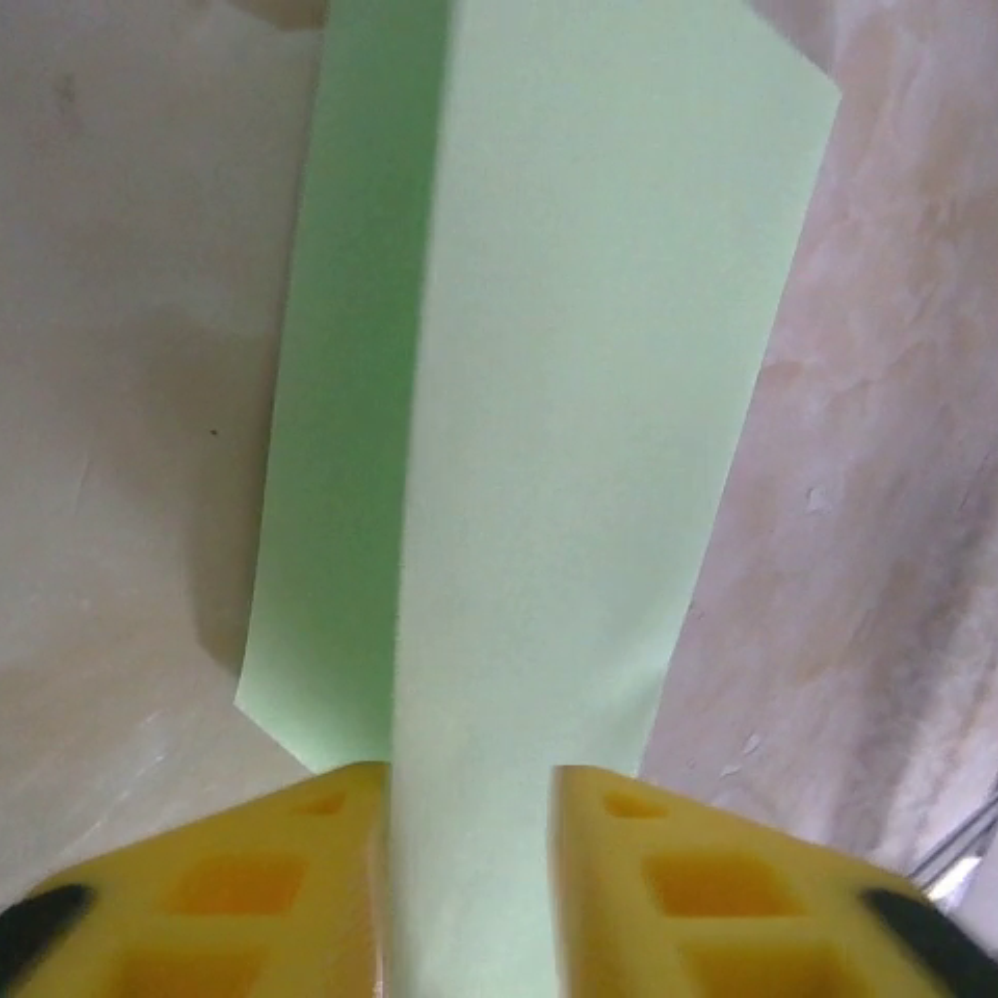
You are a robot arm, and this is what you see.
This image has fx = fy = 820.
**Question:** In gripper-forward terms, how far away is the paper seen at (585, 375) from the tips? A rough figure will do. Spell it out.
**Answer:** two inches

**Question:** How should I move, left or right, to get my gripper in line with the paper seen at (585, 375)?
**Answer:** right

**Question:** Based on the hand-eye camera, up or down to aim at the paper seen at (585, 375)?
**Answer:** up

